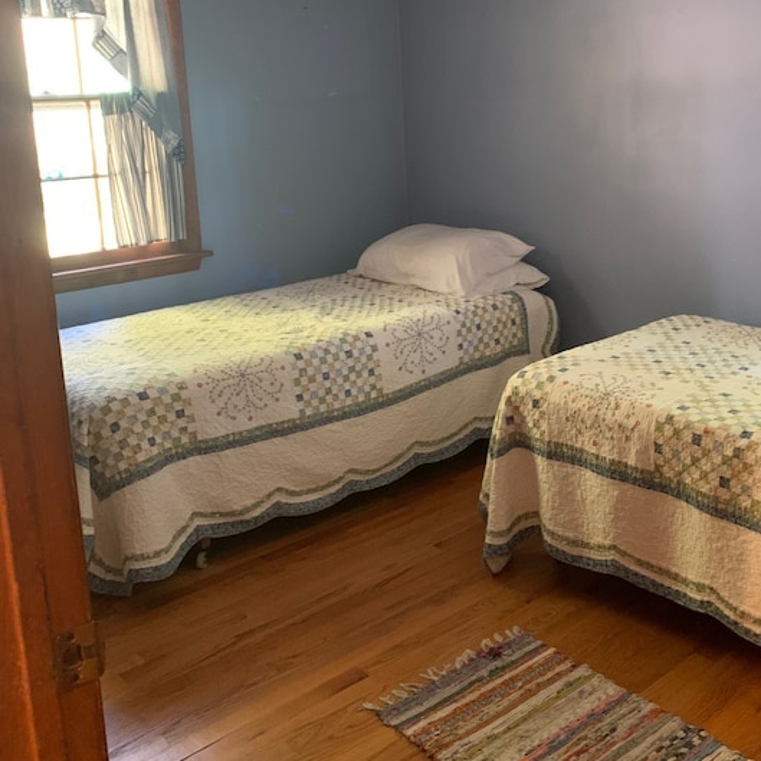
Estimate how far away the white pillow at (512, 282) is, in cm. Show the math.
Endpoints: (467, 292), (548, 281)
Physical size ≈ 32.5 cm
Size in pixels = sqrt((548 - 467)^2 + (292 - 281)^2) = 82 px
Focal length ≈ 920 px
Depth = focal length * physical size / size in pixels = 920 * 32.5 / 82 = 364.6 cm
